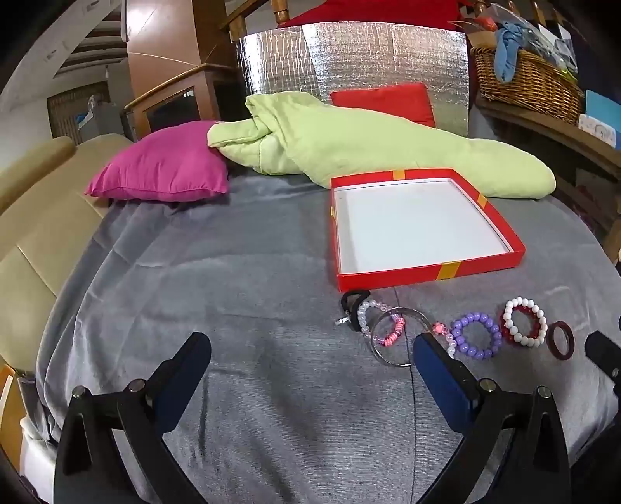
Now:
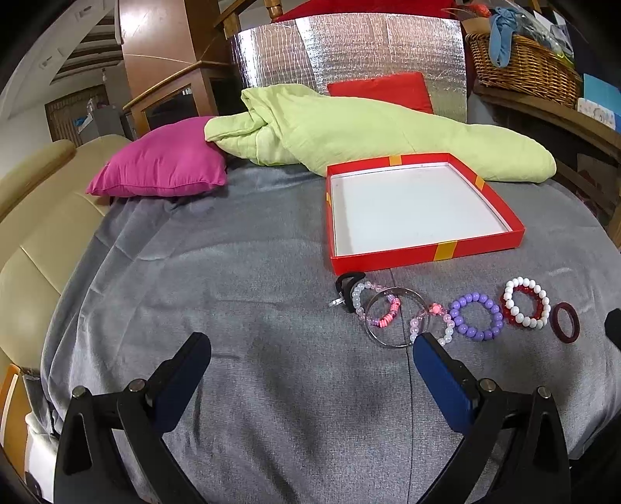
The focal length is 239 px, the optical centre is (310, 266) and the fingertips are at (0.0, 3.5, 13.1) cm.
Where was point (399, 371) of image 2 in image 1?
[404, 388]
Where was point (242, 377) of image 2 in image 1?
[249, 394]
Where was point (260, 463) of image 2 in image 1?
[268, 477]
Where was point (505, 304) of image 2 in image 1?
[505, 323]
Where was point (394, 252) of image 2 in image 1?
[399, 271]
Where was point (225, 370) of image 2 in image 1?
[230, 386]
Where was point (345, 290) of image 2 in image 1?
[352, 308]
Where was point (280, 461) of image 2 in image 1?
[287, 476]
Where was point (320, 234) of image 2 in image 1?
[324, 249]
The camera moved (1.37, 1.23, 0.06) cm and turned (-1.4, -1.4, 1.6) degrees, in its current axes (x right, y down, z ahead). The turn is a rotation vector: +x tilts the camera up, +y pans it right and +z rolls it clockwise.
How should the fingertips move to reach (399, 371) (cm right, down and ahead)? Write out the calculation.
In image 1: (404, 388)
Lens distortion: too large to triangulate
Depth by eye ≈ 17.6 cm
Right of the camera ≈ 7.5 cm
Down from the camera ≈ 8.8 cm
Offset = (right, down, depth) - fingertips = (7.5, 8.8, 17.6) - (0.0, 3.5, 13.1) = (7.5, 5.3, 4.5) cm
Between the fingers? no
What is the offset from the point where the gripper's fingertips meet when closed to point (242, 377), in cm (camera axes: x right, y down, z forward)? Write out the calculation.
In image 1: (249, 394)
Lens distortion: large, but it mostly cancels out here
With the camera's turn undone = (249, 394) rotated by (1.4, 1.4, -1.6) degrees = (259, 387)
Shift in x = 259 - 242 = 17 px
Pixels from centre = 259 - 310 = -51 px
Depth = (focal length × move right - pixels from centre × move ahead) / shift = (239 × 1.37 - (-51) × 0.06) / 17 = (327.43 - (-3.06)) / 17 = 330.49 / 17 = 19.4 cm
Right of the camera ≈ -6.1 cm
Down from the camera ≈ 10.2 cm
Offset = (right, down, depth) - fingertips = (-6.1, 10.2, 19.4) - (0.0, 3.5, 13.1) = (-6.1, 6.7, 6.3) cm
Between the fingers? no
